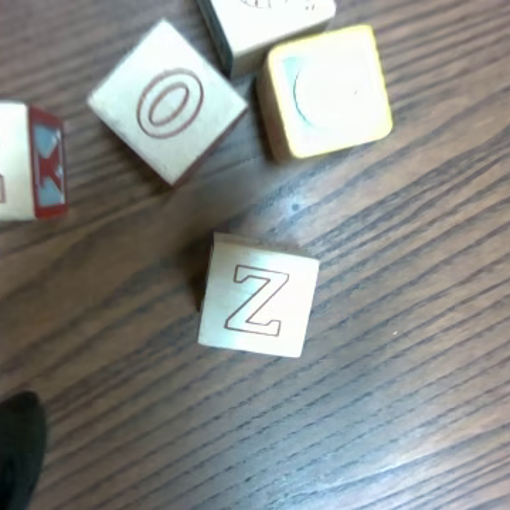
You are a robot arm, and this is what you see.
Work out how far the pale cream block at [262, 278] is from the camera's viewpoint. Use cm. 12.8 centimetres
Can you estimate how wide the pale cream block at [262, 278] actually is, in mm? 30 millimetres
